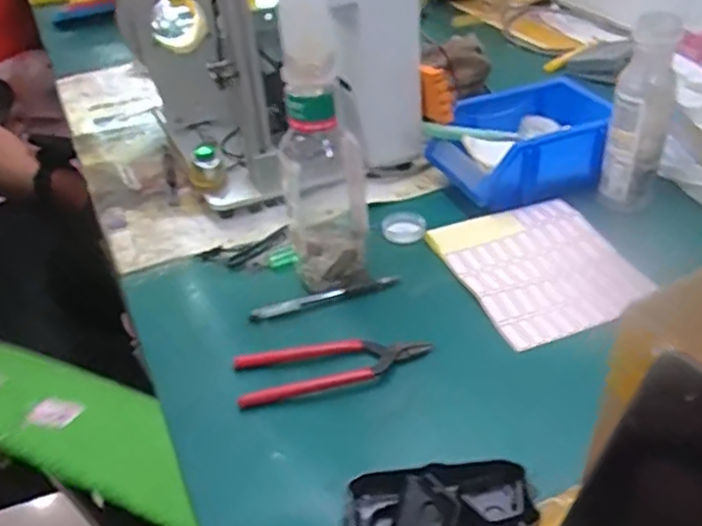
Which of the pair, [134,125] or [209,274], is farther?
[134,125]

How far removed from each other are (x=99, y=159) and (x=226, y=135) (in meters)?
0.160

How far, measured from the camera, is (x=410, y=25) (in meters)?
0.689

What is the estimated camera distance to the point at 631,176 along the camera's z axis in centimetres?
63.6

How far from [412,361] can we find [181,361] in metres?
0.175

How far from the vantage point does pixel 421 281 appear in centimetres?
58.4

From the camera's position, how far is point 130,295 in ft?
1.942

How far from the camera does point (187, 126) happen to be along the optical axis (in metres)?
0.858

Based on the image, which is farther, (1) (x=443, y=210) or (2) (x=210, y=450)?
(1) (x=443, y=210)

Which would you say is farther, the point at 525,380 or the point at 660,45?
the point at 660,45

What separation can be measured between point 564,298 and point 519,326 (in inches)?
2.35

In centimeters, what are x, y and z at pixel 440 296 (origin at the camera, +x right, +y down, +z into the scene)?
(7.5, 2.8, 56.7)

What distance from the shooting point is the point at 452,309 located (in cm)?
55.2

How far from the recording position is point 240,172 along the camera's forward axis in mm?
752

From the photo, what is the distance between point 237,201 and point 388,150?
175 millimetres

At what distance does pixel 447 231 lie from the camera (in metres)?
0.636

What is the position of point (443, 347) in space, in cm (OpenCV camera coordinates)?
(7.1, 6.5, 51.7)

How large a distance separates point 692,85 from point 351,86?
0.333 m

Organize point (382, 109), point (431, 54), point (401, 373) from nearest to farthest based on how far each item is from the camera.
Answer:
point (401, 373), point (382, 109), point (431, 54)

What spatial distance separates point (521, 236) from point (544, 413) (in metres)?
0.200

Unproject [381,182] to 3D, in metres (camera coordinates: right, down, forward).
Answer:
(0.034, -0.087, 0.744)

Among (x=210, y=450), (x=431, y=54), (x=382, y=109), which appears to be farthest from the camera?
(x=431, y=54)

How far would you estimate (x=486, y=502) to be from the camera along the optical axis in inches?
15.35
